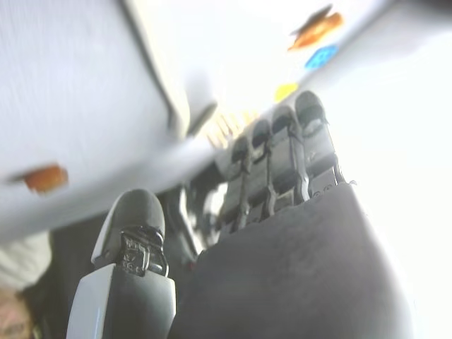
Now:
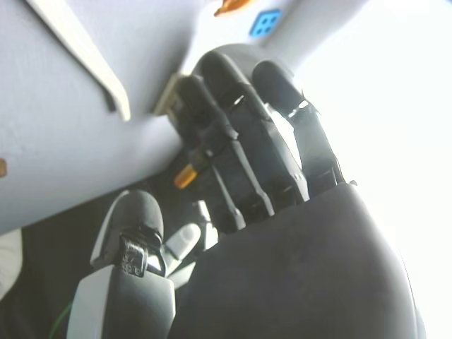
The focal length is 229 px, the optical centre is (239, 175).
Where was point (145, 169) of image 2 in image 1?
[173, 180]
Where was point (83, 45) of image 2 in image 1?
[175, 77]
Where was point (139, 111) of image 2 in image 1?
[190, 130]
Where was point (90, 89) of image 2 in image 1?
[159, 111]
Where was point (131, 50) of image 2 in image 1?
[206, 80]
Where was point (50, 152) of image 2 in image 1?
[105, 164]
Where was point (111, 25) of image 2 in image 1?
[199, 59]
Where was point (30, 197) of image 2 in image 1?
[72, 202]
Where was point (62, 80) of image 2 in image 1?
[141, 103]
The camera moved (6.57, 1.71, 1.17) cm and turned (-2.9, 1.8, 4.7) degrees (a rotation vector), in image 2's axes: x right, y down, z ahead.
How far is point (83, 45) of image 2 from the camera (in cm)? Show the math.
In image 1: (175, 77)
Lens distortion: small
Without the rotation = (175, 77) rotated by (2.9, -1.8, -4.7) degrees = (157, 68)
Shift in x = 157 - 83 = 74 px
Pixels from centre = 157 - 239 = -82 px
Depth = (focal length * move right - pixels from centre * move ahead) / shift = (229 * 6.57 - (-82) * 1.17) / 74 = (1504.53 - (-95.94)) / 74 = 1600.47 / 74 = 21.6 cm
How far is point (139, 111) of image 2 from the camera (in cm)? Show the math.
In image 1: (190, 130)
Lens distortion: small
Without the rotation = (190, 130) rotated by (2.9, -1.8, -4.7) degrees = (178, 122)
Shift in x = 178 - 139 = 39 px
Pixels from centre = 178 - 239 = -61 px
Depth = (focal length * move right - pixels from centre * move ahead) / shift = (229 * 6.57 - (-61) * 1.17) / 39 = (1504.53 - (-71.37)) / 39 = 1575.9 / 39 = 40.4 cm
